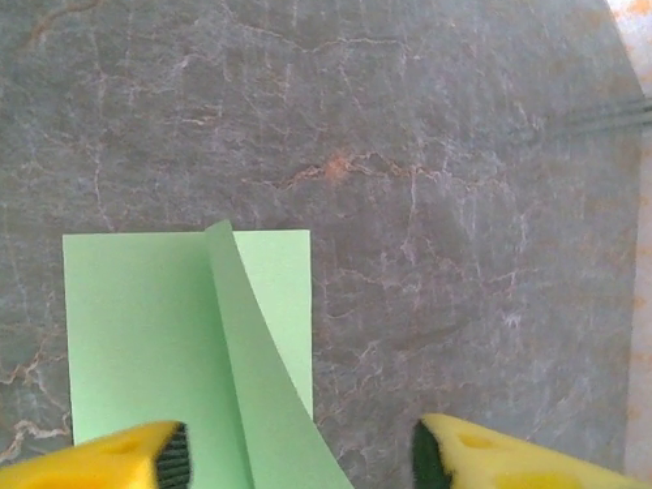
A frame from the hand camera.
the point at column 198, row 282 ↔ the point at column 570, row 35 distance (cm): 44.5
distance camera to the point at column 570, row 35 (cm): 47.1
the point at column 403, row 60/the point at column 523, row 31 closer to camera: point at column 403, row 60
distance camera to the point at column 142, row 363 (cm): 15.3
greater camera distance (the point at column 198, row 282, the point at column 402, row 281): point at column 402, row 281
